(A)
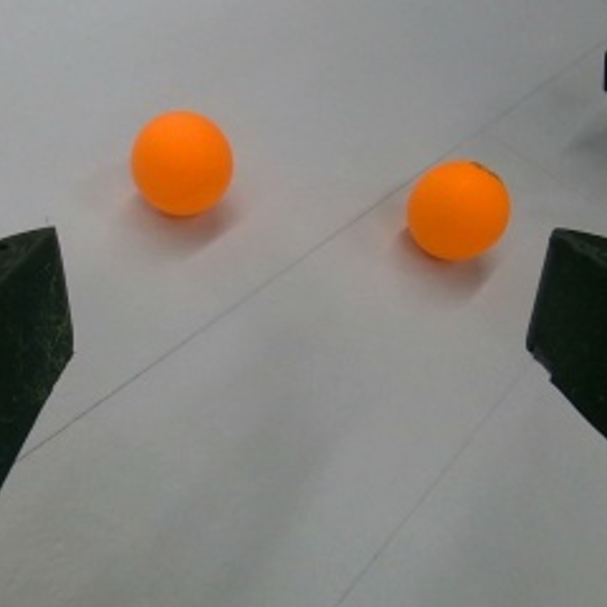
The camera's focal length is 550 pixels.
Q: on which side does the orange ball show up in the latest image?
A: Left
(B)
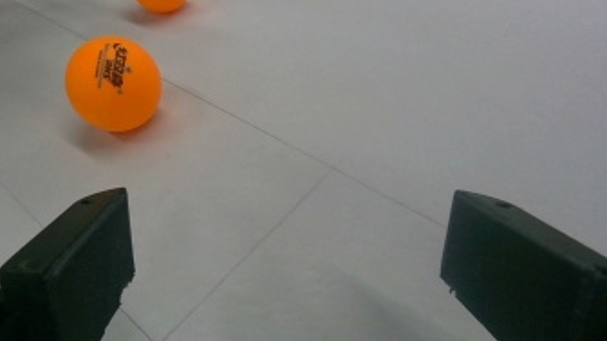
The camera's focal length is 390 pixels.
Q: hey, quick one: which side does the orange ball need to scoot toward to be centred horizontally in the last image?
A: Right
